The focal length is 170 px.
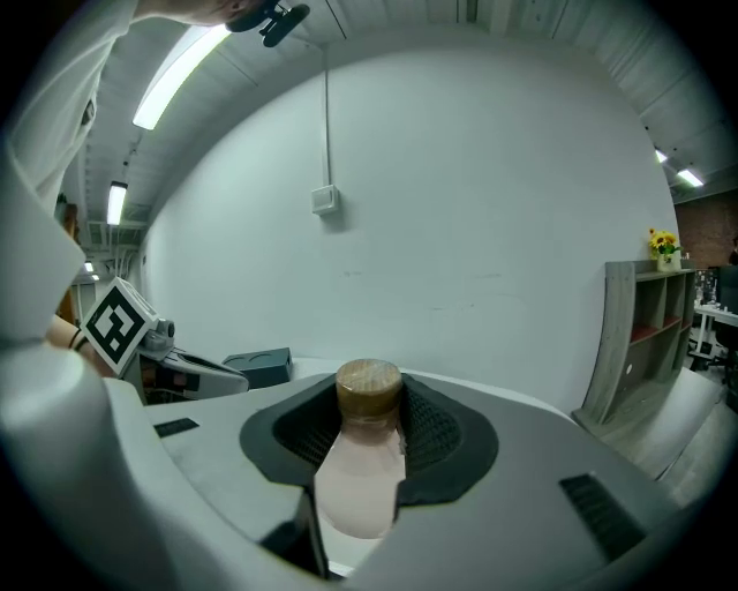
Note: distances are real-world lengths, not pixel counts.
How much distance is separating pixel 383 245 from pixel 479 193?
349 millimetres

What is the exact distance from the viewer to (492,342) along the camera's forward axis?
477 millimetres

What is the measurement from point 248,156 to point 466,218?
110.7 centimetres

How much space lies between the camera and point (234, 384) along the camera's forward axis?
6.12 inches

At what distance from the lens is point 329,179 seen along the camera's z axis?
56.8 centimetres

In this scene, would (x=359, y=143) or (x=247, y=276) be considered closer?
(x=359, y=143)

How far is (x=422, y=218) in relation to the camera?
0.504 m

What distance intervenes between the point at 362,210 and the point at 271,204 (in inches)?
17.08

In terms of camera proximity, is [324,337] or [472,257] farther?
[324,337]

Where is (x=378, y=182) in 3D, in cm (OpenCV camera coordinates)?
(3.1, -37.2, 52.7)

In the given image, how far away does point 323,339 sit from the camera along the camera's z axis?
64.4 cm

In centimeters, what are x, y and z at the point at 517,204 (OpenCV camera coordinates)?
(46.3, -27.8, 41.4)

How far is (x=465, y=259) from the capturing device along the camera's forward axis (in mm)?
482

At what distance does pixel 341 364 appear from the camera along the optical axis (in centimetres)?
60.6

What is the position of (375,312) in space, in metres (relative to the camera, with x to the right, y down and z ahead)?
(0.019, 0.062, 0.576)

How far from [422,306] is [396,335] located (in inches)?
5.09

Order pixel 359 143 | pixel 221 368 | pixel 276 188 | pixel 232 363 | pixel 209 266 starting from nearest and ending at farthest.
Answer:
pixel 221 368 < pixel 232 363 < pixel 359 143 < pixel 276 188 < pixel 209 266

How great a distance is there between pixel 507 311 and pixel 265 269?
0.929m

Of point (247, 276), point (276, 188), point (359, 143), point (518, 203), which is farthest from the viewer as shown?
point (247, 276)

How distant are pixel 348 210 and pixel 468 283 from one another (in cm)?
45.8

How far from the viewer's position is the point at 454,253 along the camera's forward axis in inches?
19.25

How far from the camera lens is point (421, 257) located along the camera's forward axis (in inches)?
20.40

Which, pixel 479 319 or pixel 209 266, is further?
pixel 209 266
